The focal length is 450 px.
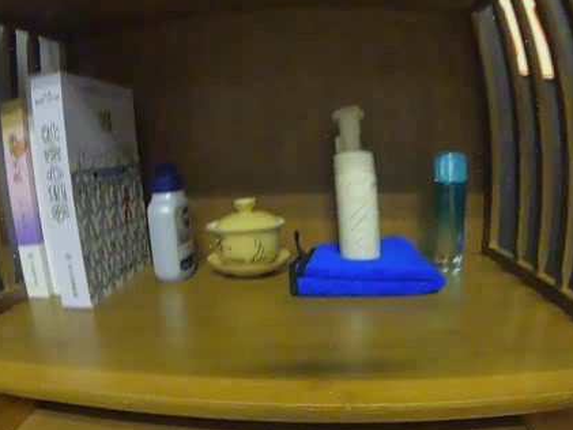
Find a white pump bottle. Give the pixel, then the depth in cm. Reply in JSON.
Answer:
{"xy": [355, 189], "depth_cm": 45.9}

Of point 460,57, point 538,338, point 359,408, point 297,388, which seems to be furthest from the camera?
point 460,57

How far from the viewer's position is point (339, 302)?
0.371 metres

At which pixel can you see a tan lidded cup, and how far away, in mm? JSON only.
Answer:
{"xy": [249, 236], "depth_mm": 433}

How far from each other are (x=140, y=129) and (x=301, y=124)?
0.656ft

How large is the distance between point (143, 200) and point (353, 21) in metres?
0.370

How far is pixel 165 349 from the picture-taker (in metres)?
0.283

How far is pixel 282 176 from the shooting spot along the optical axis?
543mm

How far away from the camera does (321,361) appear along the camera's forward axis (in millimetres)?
265

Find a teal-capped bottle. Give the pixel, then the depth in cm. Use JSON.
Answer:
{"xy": [451, 207], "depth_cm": 44.8}

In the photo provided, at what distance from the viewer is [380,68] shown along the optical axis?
1.696 feet

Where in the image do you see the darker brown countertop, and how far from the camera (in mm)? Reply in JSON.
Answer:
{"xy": [270, 346], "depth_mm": 289}

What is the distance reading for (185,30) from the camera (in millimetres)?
519

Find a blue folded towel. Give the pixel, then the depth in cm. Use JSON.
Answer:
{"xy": [369, 268], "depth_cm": 40.3}

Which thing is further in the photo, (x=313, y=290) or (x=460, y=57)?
(x=460, y=57)

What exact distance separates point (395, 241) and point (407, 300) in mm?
160

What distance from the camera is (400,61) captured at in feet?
1.688

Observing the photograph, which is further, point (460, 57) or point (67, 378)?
point (460, 57)

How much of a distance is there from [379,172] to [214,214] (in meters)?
0.212

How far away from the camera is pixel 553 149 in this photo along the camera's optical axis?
35.5 cm

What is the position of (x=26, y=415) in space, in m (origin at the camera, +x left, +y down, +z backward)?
(0.243, 0.212, -0.328)

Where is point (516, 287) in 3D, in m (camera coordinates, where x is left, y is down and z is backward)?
(-0.233, 0.069, -0.399)
